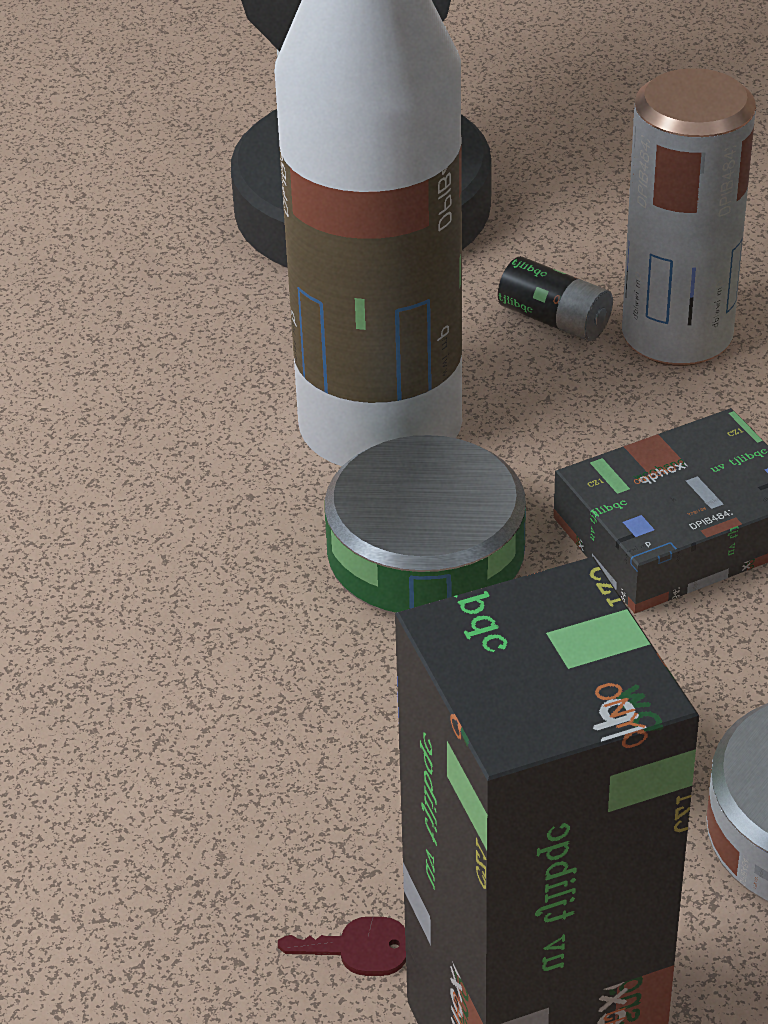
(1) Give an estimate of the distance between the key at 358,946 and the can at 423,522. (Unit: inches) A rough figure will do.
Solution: 8
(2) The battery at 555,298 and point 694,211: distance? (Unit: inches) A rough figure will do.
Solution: 4
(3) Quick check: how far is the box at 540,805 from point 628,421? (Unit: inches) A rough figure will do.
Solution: 17
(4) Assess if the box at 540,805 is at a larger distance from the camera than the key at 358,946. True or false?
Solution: false
